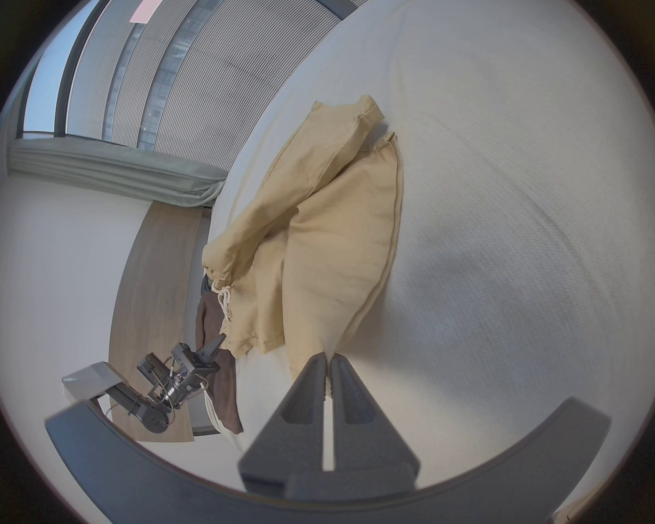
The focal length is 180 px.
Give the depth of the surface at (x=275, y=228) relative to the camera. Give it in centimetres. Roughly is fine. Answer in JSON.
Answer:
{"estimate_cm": 24}
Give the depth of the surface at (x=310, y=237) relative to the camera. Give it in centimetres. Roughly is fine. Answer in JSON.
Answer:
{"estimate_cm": 17}
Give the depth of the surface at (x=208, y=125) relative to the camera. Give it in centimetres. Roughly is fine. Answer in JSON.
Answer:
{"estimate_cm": 81}
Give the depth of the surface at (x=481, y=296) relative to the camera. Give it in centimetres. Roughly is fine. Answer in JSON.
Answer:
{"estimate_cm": 8}
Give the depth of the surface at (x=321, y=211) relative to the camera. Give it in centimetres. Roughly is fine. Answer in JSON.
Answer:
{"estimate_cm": 17}
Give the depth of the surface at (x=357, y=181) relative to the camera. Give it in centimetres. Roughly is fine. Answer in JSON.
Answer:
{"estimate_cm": 15}
